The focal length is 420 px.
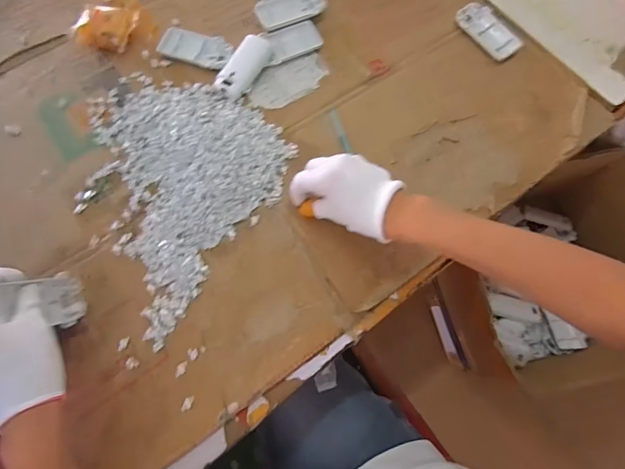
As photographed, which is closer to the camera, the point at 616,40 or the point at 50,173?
the point at 50,173

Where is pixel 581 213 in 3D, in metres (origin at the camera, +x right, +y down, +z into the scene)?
(0.509, -0.044, 0.831)

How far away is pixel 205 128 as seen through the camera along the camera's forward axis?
1.555 feet

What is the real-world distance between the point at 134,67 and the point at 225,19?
0.475 feet

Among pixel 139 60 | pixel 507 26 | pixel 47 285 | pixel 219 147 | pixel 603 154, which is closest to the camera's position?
pixel 47 285

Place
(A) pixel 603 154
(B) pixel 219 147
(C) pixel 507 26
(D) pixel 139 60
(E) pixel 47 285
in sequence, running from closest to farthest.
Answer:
1. (E) pixel 47 285
2. (B) pixel 219 147
3. (D) pixel 139 60
4. (C) pixel 507 26
5. (A) pixel 603 154

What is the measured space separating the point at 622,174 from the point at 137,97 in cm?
77.3

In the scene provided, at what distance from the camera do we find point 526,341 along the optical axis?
772mm

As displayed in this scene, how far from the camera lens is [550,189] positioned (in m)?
0.84

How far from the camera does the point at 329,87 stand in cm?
54.5

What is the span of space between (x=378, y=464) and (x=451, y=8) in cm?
60.7

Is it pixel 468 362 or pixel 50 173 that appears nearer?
pixel 50 173

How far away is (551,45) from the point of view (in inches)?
23.01

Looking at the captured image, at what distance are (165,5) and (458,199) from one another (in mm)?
477

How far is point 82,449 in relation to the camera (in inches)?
15.24

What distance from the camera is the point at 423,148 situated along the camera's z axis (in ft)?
1.75

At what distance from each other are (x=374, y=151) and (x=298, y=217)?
13.0 cm

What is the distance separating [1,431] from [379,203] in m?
0.37

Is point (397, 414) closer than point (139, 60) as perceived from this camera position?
No

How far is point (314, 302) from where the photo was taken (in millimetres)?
457

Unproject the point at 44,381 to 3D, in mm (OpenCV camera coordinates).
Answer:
(-222, 120, 339)

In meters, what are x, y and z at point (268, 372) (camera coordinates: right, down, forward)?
(-0.046, 0.139, 0.433)

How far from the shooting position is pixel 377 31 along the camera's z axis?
587mm
